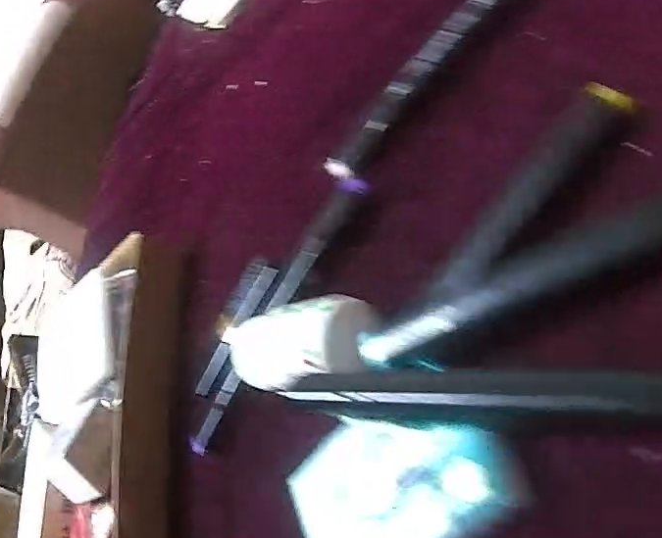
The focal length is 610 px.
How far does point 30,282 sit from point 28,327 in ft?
0.669

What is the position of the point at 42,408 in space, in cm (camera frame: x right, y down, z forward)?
(-19.6, 7.8, 36.2)

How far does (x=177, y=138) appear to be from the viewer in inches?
19.43

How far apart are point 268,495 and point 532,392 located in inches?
5.60

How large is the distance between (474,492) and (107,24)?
5.820 ft

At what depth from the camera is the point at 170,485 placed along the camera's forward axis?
1.030 feet

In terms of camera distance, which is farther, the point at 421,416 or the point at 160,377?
the point at 160,377

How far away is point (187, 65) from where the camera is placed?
1.844 feet

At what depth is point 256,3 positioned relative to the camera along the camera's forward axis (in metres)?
0.498

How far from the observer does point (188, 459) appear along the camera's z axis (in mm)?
307

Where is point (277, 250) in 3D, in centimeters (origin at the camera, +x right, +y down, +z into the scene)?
(-2.8, -1.0, 30.8)

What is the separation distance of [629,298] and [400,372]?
73 millimetres

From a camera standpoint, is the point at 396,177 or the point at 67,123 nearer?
the point at 396,177

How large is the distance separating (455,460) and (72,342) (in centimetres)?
29.0

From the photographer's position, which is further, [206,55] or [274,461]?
[206,55]

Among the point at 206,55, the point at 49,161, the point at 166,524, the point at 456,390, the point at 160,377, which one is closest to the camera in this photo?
the point at 456,390

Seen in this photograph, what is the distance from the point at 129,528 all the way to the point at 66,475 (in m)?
0.052

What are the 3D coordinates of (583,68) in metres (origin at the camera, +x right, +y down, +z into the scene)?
(0.089, -0.080, 0.206)

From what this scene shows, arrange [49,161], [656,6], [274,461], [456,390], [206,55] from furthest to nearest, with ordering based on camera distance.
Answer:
1. [49,161]
2. [206,55]
3. [274,461]
4. [656,6]
5. [456,390]

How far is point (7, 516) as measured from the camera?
2.662 m

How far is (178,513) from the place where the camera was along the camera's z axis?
0.300 m

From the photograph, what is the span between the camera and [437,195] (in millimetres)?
235

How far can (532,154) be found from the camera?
207 millimetres
